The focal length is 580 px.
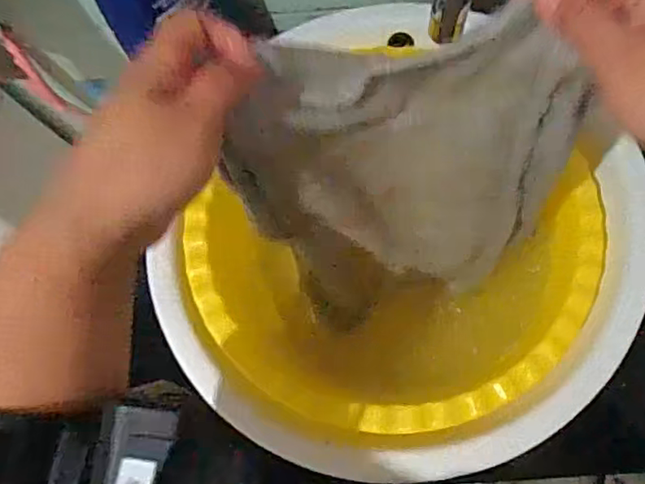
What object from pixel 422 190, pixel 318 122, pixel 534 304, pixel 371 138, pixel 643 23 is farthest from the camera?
pixel 534 304

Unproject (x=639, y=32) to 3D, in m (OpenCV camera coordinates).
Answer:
(0.128, -0.085, 0.217)

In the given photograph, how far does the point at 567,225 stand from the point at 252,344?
11.60 inches

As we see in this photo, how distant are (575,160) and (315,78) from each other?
297 millimetres

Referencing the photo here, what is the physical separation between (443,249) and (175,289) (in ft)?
0.767

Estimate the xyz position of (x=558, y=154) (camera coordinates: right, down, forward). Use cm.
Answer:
(13.7, -5.1, 31.9)

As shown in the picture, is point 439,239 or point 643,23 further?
point 439,239

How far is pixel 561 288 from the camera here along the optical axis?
496 mm

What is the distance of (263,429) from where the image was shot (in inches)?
18.36

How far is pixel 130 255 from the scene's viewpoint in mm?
264

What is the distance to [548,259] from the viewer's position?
516 mm

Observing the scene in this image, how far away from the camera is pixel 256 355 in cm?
47.5

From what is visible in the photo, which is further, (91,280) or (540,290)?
(540,290)

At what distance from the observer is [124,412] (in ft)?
0.765

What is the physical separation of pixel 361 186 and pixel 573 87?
0.539 ft

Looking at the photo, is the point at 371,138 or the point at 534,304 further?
the point at 534,304

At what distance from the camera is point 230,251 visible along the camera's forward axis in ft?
1.814

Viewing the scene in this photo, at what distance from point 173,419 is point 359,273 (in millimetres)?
307

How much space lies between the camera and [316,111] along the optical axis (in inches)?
12.95

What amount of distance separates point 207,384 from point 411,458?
17.7 cm

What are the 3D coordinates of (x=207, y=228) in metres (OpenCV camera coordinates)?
(-0.095, -0.012, 0.517)

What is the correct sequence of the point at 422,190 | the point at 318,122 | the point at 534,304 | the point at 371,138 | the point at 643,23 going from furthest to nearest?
the point at 534,304 → the point at 422,190 → the point at 371,138 → the point at 318,122 → the point at 643,23

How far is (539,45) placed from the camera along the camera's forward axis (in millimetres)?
263
